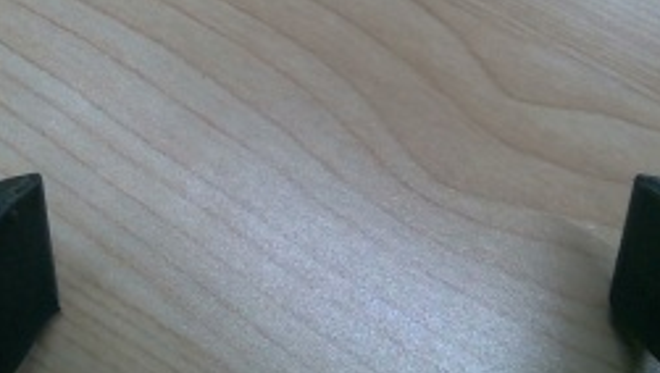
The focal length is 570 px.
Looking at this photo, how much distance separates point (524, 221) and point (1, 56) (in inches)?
4.26

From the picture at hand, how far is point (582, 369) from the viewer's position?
0.317ft

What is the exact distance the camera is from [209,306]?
9.5cm

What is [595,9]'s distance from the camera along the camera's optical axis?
0.420 feet

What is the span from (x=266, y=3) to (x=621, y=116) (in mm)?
76

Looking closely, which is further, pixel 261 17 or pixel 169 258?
pixel 261 17

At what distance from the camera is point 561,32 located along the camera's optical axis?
12.5 centimetres

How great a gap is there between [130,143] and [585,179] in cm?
8.6

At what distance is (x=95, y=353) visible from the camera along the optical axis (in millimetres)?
90

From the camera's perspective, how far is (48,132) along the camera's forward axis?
0.106 metres

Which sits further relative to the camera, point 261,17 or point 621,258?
point 261,17

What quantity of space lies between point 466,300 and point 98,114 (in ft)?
0.250

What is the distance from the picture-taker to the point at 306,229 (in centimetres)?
10.2

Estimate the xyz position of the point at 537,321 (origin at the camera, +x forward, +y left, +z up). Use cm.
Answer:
(9.9, -3.4, -2.2)

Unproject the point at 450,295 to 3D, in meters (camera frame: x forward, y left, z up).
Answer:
(0.100, -0.020, -0.018)

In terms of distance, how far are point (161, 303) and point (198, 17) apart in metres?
0.061

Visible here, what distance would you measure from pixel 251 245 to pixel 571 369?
0.056m

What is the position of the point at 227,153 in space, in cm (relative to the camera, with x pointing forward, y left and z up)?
(10.7, 2.0, 0.6)

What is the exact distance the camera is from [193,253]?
9.9cm

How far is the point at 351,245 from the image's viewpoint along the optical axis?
10.2cm
